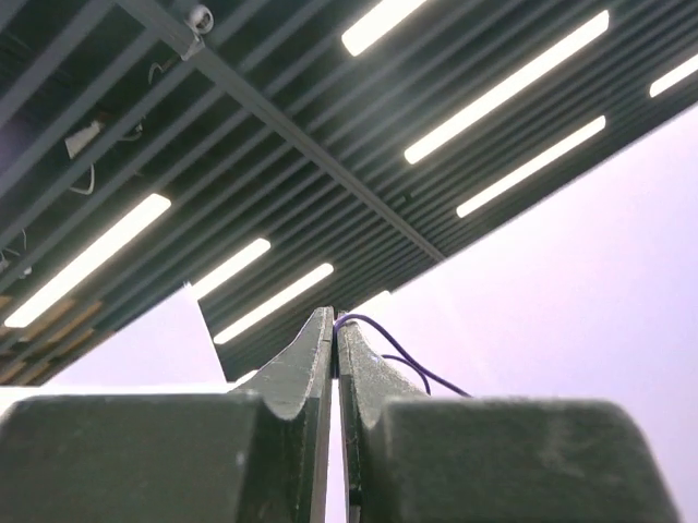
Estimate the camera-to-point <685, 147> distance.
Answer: 62 cm or so.
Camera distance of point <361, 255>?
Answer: It's about 312 cm away.
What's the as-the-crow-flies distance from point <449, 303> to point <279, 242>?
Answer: approx 192 cm
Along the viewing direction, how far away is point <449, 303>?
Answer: About 73 cm.
